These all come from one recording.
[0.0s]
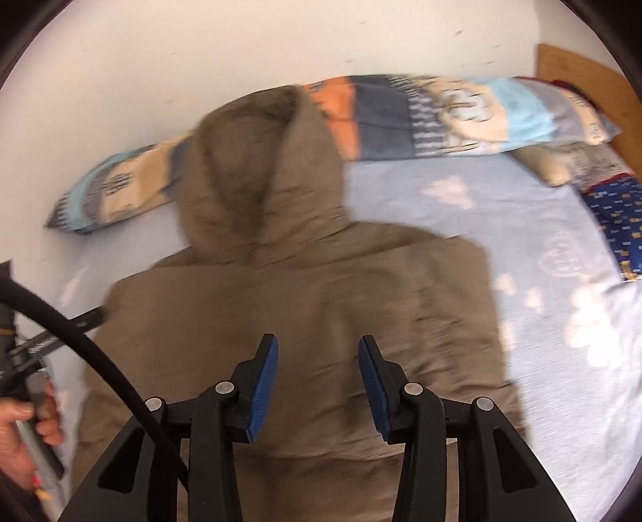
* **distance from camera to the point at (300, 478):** 12.3 cm
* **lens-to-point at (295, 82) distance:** 67.5 cm
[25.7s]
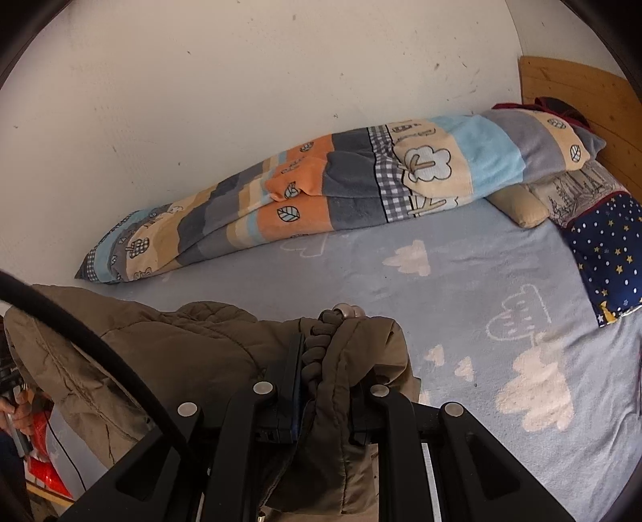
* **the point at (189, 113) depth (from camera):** 75.1 cm
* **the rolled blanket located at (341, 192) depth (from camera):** 50.0 cm
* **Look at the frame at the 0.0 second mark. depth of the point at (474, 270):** 18.6 cm
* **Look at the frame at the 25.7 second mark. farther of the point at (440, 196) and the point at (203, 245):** the point at (203, 245)
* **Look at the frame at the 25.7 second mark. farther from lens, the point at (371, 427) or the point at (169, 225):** the point at (169, 225)
